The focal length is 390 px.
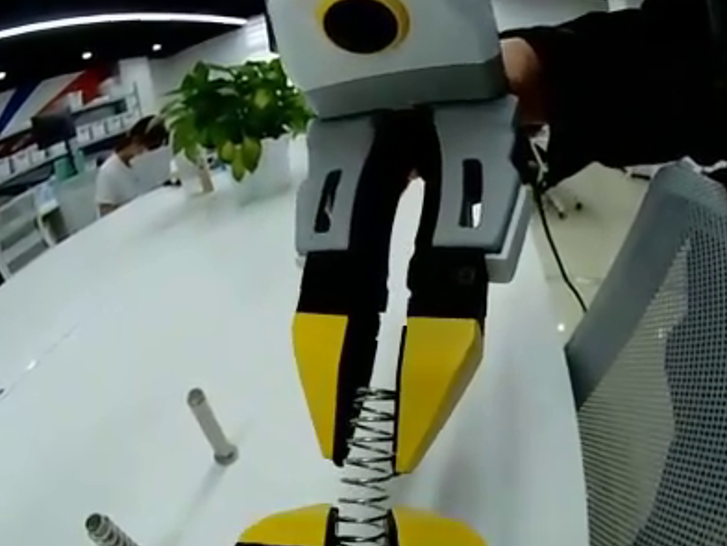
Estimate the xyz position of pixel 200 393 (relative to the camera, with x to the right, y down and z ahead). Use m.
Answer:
(-0.095, 0.067, 0.205)

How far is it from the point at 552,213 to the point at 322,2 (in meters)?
3.030

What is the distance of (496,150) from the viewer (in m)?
0.123

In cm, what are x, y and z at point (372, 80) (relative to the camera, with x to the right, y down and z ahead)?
(0.3, -6.9, 12.9)

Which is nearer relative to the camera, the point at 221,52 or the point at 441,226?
the point at 441,226

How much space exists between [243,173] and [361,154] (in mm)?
691

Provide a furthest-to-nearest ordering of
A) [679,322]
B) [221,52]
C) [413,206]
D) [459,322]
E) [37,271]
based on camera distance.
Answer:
1. [221,52]
2. [37,271]
3. [413,206]
4. [679,322]
5. [459,322]

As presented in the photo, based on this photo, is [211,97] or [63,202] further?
[63,202]

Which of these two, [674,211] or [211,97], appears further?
[211,97]

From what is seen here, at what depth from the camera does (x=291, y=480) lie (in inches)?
8.20

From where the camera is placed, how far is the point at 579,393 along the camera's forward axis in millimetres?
267

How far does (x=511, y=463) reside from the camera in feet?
0.654

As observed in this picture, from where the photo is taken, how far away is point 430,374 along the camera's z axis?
105 mm

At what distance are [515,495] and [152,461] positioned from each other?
0.241m

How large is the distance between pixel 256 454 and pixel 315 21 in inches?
9.41

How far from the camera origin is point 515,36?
0.189m

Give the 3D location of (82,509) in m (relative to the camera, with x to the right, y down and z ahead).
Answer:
(-0.200, 0.156, 0.183)

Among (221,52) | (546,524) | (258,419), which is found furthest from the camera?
(221,52)

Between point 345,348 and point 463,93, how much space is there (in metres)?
0.099

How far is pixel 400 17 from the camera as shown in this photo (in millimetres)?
101

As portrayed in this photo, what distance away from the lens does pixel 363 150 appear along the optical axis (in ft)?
0.472

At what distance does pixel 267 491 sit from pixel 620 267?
0.287 meters

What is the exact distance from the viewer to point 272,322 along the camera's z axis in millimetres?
371
